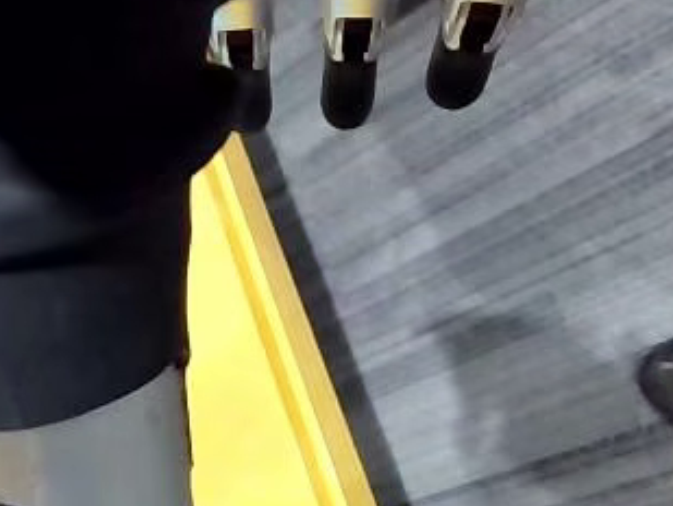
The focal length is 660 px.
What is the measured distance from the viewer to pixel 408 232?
0.690 metres

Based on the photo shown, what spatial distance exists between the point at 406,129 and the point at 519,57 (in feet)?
0.409

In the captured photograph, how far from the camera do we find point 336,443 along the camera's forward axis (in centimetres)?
51.1

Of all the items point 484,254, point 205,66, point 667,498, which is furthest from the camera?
point 484,254

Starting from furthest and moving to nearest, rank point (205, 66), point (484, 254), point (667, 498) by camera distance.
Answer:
point (484, 254) → point (667, 498) → point (205, 66)

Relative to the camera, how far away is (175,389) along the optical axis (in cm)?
6.7

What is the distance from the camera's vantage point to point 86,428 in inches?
2.28

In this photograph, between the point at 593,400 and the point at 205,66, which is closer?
the point at 205,66

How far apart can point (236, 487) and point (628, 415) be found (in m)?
0.335

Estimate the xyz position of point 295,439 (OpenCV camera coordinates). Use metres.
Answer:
(-0.031, 0.138, 0.485)

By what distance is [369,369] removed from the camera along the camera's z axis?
2.240 ft

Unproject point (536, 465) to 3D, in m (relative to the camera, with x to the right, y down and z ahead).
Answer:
(0.176, 0.188, 0.607)

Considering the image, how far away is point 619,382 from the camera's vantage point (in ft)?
1.947

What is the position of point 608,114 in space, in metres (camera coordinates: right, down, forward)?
(0.241, -0.124, 0.630)

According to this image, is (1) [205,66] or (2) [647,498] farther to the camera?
(2) [647,498]

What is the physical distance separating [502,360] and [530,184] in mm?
168

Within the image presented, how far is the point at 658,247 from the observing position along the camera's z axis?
598mm

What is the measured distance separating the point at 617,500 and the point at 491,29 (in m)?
0.541

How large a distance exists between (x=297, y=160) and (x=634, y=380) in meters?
0.400

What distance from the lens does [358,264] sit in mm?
706

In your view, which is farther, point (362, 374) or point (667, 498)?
point (362, 374)

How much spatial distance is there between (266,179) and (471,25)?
63.3cm

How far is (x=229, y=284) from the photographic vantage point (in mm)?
528
